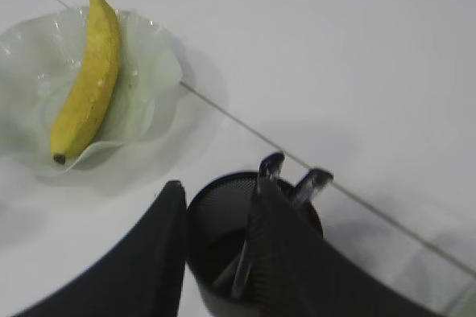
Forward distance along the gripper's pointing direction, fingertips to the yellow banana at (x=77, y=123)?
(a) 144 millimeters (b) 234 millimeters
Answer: (b) 234 millimeters
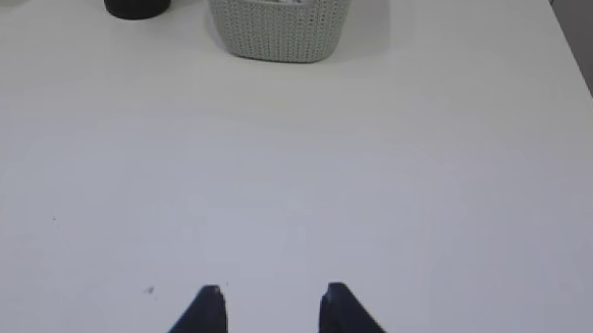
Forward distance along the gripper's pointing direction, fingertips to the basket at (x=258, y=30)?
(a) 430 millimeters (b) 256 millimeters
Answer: (a) 430 millimeters
